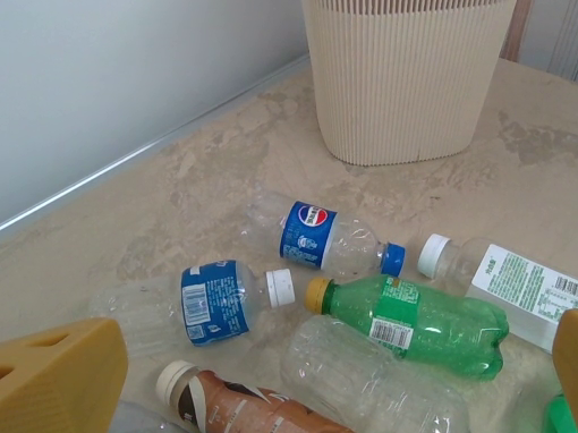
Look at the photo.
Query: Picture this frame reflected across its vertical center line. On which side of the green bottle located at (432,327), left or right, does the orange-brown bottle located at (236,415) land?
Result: Right
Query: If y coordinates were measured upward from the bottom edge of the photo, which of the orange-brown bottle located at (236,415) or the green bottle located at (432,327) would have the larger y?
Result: The green bottle
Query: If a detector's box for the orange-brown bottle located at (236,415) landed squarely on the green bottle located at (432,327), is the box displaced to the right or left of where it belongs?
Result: Right
